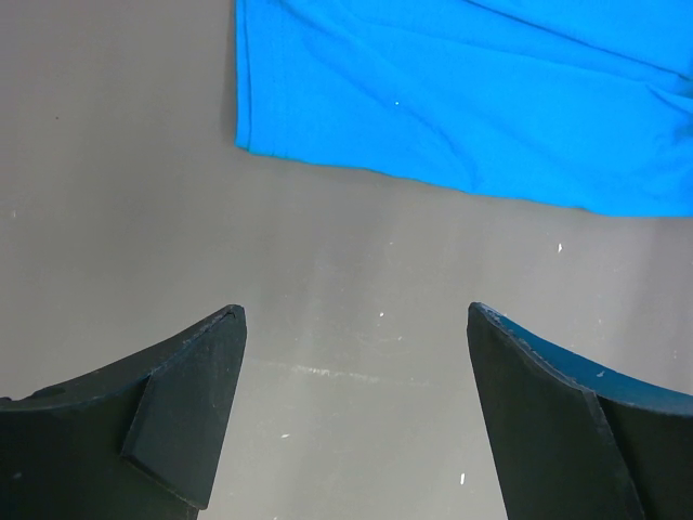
[request] Measure how far the blue cloth at (549, 102) is from the gripper's fingertips. Give it in millimetres. Number only.
[reply] 239
